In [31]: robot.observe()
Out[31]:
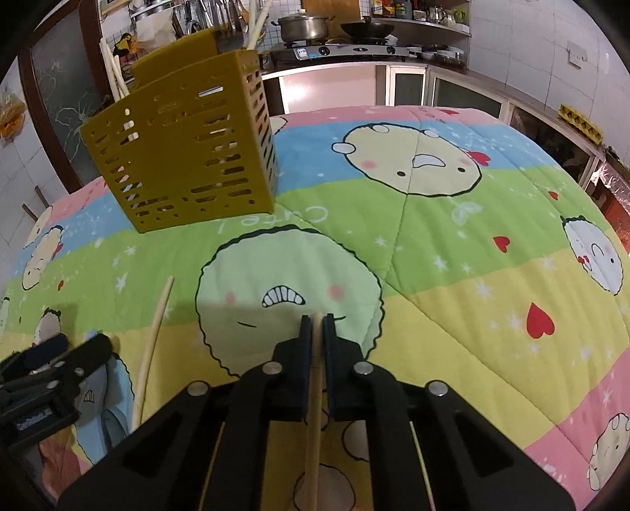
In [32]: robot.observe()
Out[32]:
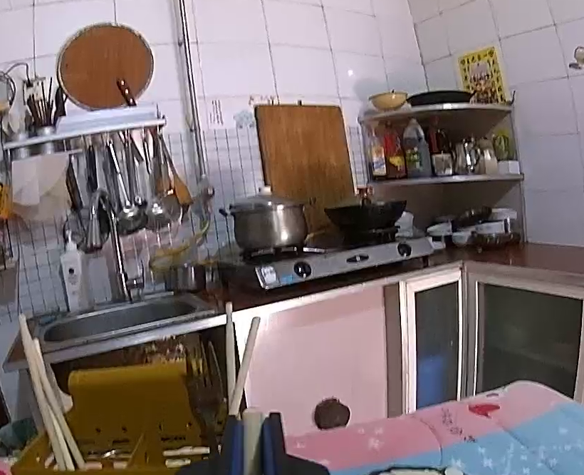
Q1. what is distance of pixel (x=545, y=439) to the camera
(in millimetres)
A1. 359 mm from the camera.

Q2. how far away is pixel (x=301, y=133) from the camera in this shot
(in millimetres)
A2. I'd say 1899 mm.

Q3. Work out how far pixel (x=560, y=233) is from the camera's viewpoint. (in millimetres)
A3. It's about 1736 mm away.

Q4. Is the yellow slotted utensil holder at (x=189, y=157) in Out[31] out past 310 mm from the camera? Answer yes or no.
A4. No

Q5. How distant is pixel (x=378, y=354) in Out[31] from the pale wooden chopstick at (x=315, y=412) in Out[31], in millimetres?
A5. About 44 mm apart.

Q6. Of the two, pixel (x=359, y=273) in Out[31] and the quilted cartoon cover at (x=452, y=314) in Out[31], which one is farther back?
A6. The farther one is pixel (x=359, y=273) in Out[31].

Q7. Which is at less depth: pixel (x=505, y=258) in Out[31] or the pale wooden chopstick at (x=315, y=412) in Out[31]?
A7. The pale wooden chopstick at (x=315, y=412) in Out[31] is closer.

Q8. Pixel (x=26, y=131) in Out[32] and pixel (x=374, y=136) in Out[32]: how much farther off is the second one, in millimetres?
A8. 764 mm farther.

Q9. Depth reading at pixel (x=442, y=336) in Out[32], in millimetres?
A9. I'd estimate 1551 mm.

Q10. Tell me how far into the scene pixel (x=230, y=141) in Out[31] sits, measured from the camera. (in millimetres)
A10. Its depth is about 146 mm.

